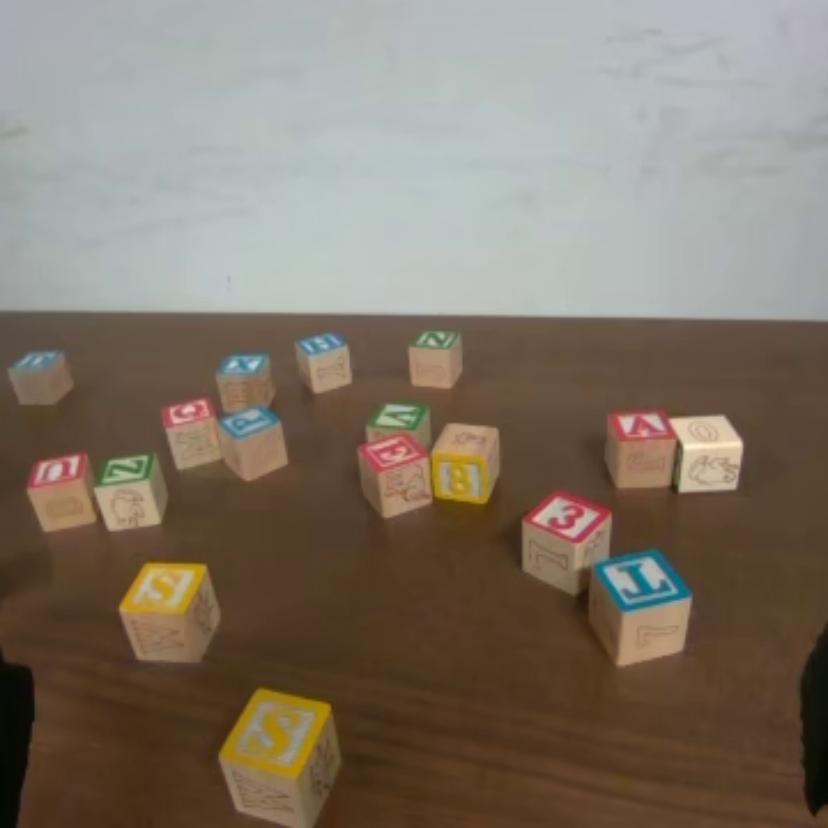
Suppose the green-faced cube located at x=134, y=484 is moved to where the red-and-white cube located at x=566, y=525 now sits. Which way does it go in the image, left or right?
right
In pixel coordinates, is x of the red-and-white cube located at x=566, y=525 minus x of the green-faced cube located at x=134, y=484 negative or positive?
positive
